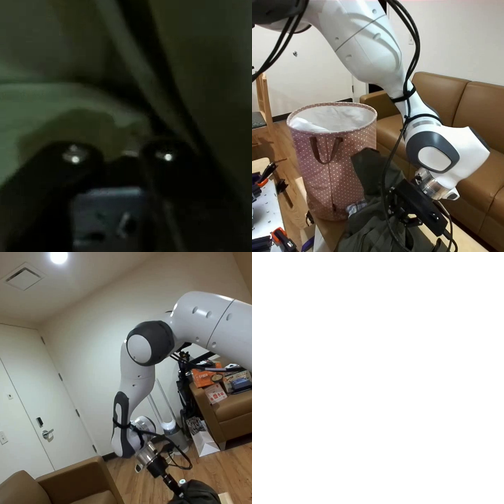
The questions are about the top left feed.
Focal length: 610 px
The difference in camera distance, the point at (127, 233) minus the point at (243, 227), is 2.3 cm.
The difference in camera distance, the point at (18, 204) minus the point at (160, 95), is -2.8 cm.
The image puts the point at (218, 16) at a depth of 12.8 cm.
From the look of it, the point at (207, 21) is 12.8 cm from the camera.
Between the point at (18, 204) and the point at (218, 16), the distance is 5.7 cm.
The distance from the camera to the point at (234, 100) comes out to 13.0 cm.
